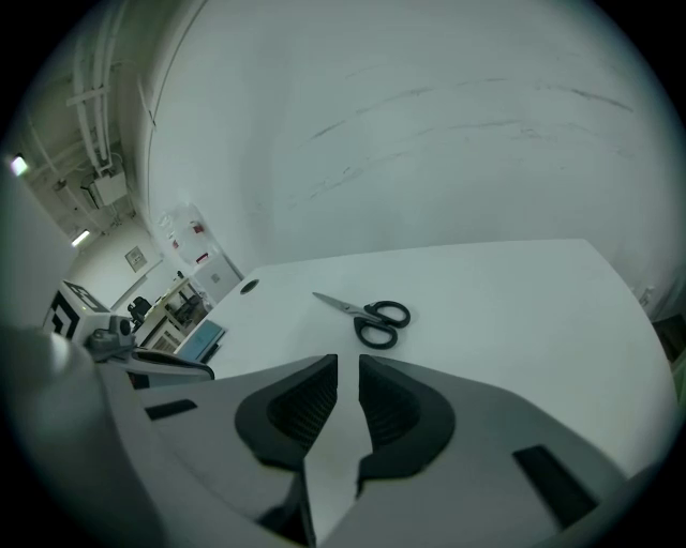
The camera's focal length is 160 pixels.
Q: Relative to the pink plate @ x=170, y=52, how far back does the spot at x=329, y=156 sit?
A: I'd need a view that shows the pink plate, and this one doesn't.
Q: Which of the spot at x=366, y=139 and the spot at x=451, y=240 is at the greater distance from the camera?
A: Seen from the camera, of the spot at x=366, y=139 and the spot at x=451, y=240 the further one is the spot at x=451, y=240.
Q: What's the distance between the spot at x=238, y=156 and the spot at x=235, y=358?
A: Taking depth into account, the spot at x=238, y=156 and the spot at x=235, y=358 are 75.5 centimetres apart.
